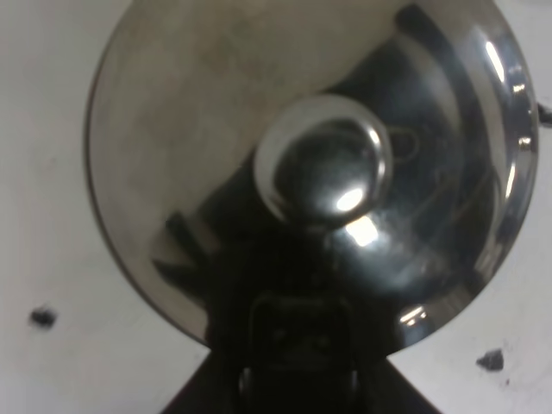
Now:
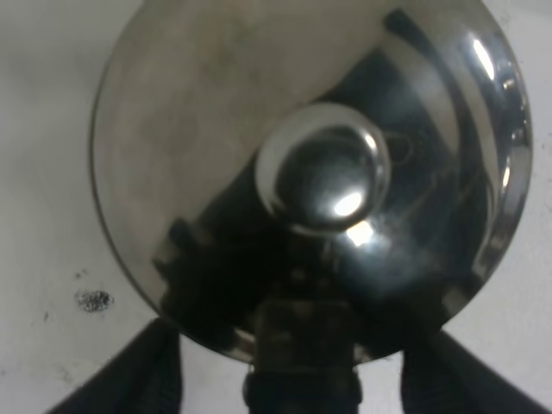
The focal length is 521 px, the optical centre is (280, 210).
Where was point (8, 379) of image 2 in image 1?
[74, 285]
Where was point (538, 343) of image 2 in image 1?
[508, 271]
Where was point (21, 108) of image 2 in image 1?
[97, 59]
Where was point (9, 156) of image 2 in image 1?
[84, 99]
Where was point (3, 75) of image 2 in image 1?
[83, 31]
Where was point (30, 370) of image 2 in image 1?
[94, 277]
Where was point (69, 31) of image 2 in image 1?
out of view
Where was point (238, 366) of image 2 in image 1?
hidden
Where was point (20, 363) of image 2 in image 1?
[85, 271]
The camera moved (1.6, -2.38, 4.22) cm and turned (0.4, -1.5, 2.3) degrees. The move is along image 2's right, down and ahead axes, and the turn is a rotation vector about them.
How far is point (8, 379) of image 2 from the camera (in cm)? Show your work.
Same point in image 1: (74, 285)
Lens distortion: small
With the camera's turn undone = (74, 285) rotated by (-0.4, 1.5, -2.3) degrees = (93, 296)
Disparity in x = 93 − 8 = 85 px
Pixels from centre = 93 − 280 = -187 px
Depth = (focal length × move right − pixels from centre × move ahead) / disparity = (521 × 1.6 − (-187) × 4.22) / 85 = (833.6 − (-789.14)) / 85 = 1622.74 / 85 = 19.1 cm
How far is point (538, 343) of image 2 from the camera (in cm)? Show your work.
Same point in image 1: (508, 271)
Lens distortion: small
With the camera's turn undone = (508, 271) rotated by (-0.4, 1.5, -2.3) degrees = (527, 266)
Disparity in y = 266 − 343 = -77 px
Pixels from centre = 266 − 210 = 56 px
Depth = (focal length × move down − pixels from centre × move ahead) / disparity = (521 × (-2.38) − 56 × 4.22) / (-77) = (-1239.98 − 236.32) / (-77) = -1476.3 / (-77) = 19.2 cm
